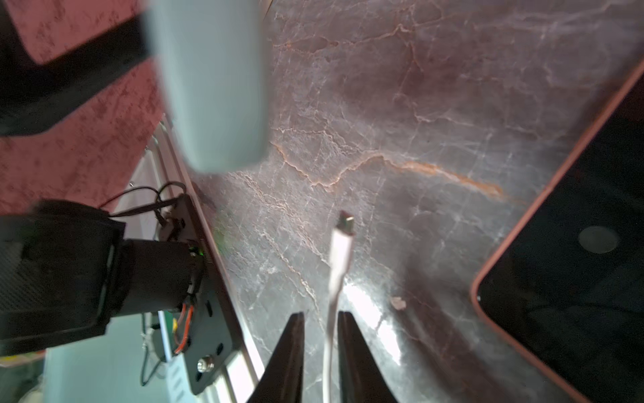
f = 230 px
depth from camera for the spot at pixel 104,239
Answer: roughly 17.4 cm
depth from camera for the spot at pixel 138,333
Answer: roughly 30.0 cm
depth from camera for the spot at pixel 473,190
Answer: roughly 12.3 cm
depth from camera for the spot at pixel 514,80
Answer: roughly 12.2 cm
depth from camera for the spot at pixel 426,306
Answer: roughly 12.3 cm
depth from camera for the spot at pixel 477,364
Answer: roughly 10.7 cm
